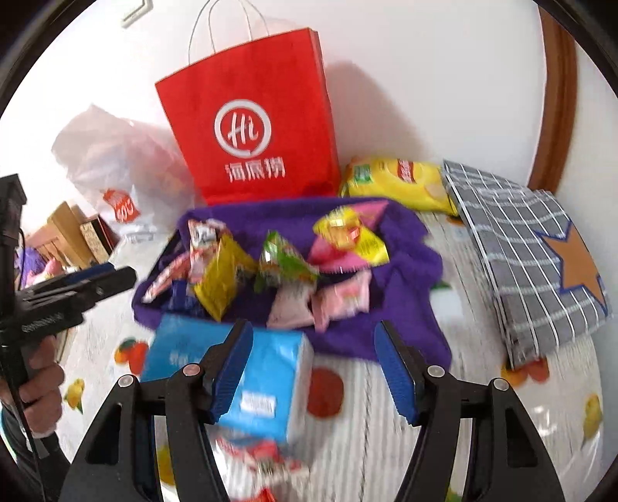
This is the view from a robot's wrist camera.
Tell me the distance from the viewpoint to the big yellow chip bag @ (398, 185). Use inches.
About 12.8 in from the camera.
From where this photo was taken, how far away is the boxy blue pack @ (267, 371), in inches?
6.3 in, roughly.
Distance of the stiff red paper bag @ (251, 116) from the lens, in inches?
9.9 in, roughly.
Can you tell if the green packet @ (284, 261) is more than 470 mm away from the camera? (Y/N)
N
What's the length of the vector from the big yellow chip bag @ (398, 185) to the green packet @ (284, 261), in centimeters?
21.4 cm or so.
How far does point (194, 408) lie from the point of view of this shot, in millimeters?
54 mm from the camera.
